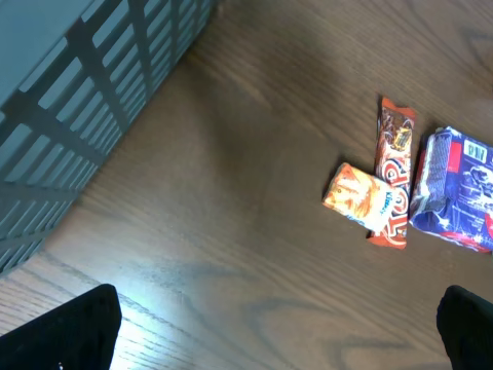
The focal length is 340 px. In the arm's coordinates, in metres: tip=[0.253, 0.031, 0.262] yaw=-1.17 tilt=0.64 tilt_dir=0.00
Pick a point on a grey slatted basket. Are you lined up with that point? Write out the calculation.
Grey slatted basket: pixel (19, 178)
Going straight down, the gripper lands at: (205, 248)
Error right in the picture ≈ -0.112 m
Error up in the picture ≈ 0.046 m
Picture right, in the arm's axes = (cos(yaw), sin(yaw)) = (cos(-1.17), sin(-1.17)) = (0.390, -0.921)
Picture up, in the arm's axes = (-sin(yaw), cos(yaw)) = (0.921, 0.390)
Move = error right × picture right + error up × picture up = -0.112 × (0.390, -0.921) + 0.046 × (0.921, 0.390) = (-0.001, 0.121) m
Target = tip + move = (0.253, 0.031) + (-0.001, 0.121) = (0.252, 0.152) m
Length of the move = √((-0.001)² + 0.121²) = 0.121 m
Lined up (within 0.02 m)? 0.121 ≥ 0.02, so no
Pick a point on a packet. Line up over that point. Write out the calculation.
Packet: pixel (394, 117)
Going straight down, the gripper lands at: (205, 248)
Error right in the picture ≈ 0.218 m
Error up in the picture ≈ 0.156 m
Picture right, in the arm's axes = (cos(yaw), sin(yaw)) = (cos(-1.17), sin(-1.17)) = (0.390, -0.921)
Picture up, in the arm's axes = (-sin(yaw), cos(yaw)) = (0.921, 0.390)
Move = error right × picture right + error up × picture up = 0.218 × (0.390, -0.921) + 0.156 × (0.921, 0.390) = (0.229, -0.140) m
Target = tip + move = (0.253, 0.031) + (0.229, -0.140) = (0.482, -0.109) m
Length of the move = √(0.229² + (-0.140)²) = 0.268 m
Lined up already (within 0.02 m)? 0.268 ≥ 0.02, so no
